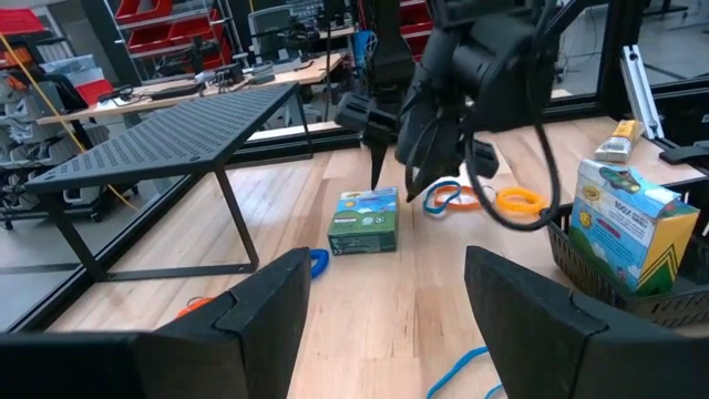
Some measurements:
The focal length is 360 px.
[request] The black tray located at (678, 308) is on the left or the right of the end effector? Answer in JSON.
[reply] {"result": "right"}
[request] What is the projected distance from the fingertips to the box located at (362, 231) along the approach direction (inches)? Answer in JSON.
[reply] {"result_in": 9.8}
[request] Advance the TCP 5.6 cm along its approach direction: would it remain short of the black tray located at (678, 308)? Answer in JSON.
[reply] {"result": true}
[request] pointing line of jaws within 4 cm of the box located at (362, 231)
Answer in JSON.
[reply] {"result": false}
